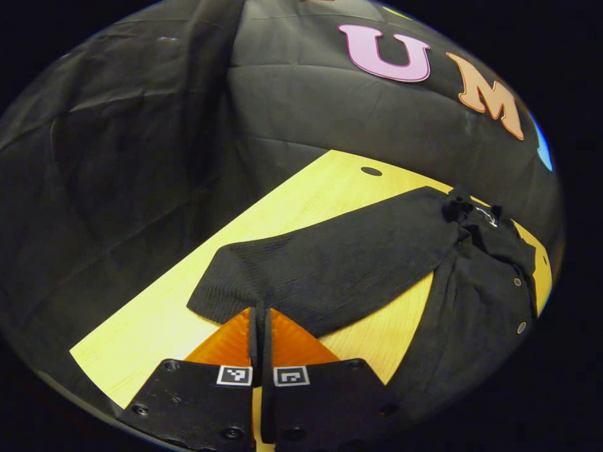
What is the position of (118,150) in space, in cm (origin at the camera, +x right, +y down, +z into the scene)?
(-36.4, -18.4, 24.7)

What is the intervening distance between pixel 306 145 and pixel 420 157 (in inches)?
14.93

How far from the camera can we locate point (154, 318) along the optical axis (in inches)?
4.13

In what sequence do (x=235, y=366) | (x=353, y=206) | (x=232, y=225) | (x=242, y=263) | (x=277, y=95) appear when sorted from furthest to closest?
(x=277, y=95), (x=353, y=206), (x=232, y=225), (x=242, y=263), (x=235, y=366)

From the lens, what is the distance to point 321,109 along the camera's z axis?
1.709 feet

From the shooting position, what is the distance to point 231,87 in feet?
1.673

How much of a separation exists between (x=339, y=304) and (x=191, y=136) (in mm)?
574

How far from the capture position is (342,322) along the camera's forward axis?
0.132 m

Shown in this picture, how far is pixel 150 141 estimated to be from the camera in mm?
322

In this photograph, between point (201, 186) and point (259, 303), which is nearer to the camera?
point (259, 303)

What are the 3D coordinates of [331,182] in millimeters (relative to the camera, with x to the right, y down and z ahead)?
(55, -85, 342)

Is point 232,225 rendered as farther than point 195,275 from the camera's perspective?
Yes

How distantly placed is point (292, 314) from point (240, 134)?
0.707m

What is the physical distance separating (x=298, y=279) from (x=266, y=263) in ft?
0.108

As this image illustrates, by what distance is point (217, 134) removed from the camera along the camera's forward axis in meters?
0.545

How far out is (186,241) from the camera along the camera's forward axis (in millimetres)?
516

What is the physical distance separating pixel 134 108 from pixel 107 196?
234mm

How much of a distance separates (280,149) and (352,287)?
1.992 ft

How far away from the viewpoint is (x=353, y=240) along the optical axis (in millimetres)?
213

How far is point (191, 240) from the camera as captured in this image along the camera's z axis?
0.535 m

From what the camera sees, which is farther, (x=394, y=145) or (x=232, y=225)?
(x=394, y=145)

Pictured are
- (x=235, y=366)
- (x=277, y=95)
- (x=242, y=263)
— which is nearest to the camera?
(x=235, y=366)

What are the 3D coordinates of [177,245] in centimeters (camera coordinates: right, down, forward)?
(-35.0, 6.3, 48.3)
